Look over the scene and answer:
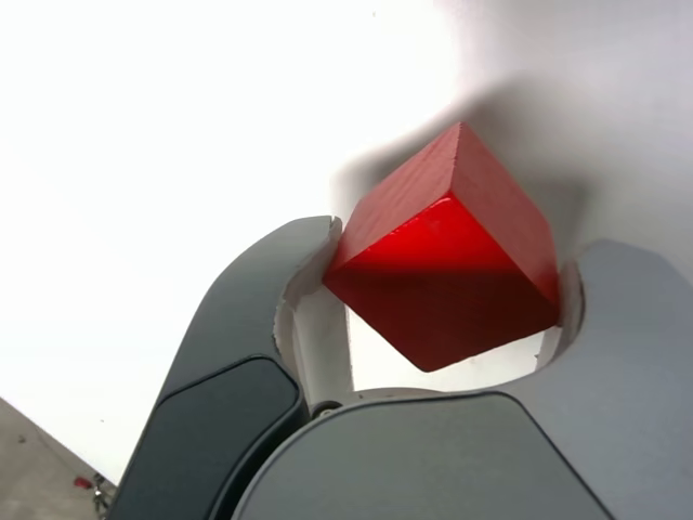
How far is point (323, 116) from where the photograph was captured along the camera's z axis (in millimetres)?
164

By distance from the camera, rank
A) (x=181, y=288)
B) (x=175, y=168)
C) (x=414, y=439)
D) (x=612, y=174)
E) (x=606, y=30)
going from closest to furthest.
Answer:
(x=414, y=439) < (x=606, y=30) < (x=612, y=174) < (x=175, y=168) < (x=181, y=288)

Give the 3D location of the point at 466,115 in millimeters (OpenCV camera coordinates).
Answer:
(45, -53, 154)

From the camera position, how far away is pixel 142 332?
0.883 feet

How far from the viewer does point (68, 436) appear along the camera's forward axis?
383mm

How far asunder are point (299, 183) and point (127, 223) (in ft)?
0.33

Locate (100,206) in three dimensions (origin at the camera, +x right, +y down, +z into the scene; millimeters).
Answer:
(-124, -28, 214)

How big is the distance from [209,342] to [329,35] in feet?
0.39

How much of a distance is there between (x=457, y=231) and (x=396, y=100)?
8.6 centimetres

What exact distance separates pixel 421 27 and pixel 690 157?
0.10 m

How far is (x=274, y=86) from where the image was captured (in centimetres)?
16.1

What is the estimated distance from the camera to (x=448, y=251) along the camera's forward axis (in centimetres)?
9.1

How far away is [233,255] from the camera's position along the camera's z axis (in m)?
0.22

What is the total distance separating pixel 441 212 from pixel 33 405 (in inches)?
16.51

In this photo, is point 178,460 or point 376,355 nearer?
point 178,460

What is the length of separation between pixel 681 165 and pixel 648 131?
19mm

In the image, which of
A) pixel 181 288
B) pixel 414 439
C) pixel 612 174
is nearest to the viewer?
pixel 414 439

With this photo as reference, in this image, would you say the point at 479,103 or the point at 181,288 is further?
the point at 181,288

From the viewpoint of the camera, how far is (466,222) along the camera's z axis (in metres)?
0.09

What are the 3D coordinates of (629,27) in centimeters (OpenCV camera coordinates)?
(8.8, -7.2, 12.9)

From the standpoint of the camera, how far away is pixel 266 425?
0.208ft

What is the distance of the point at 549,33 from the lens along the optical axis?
0.13 meters
